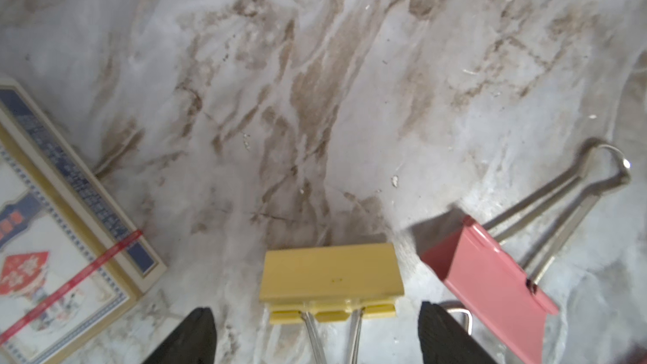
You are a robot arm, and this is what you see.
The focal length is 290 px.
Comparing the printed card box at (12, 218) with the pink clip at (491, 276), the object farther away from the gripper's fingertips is the printed card box.
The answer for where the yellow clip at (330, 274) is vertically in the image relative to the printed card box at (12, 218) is down.
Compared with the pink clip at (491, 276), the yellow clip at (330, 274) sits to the left in the photo.
